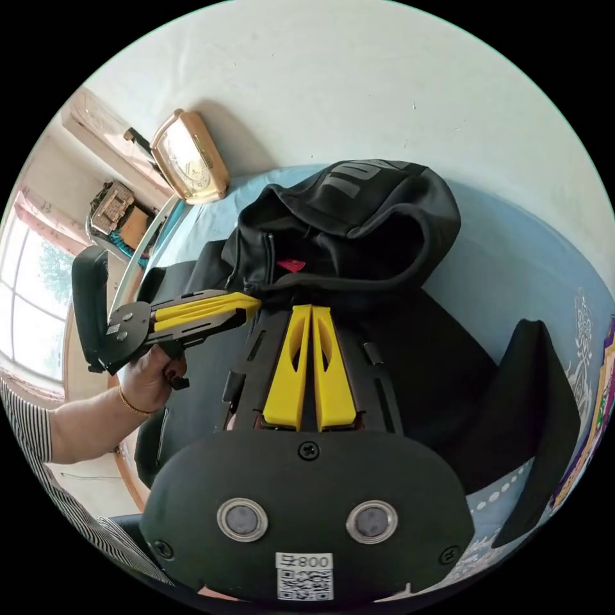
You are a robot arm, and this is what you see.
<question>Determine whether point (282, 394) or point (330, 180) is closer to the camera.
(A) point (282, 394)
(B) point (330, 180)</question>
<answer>A</answer>
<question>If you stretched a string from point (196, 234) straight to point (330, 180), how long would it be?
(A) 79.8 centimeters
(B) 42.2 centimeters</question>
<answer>B</answer>
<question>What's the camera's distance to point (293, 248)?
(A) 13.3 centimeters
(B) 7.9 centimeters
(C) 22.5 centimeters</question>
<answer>C</answer>
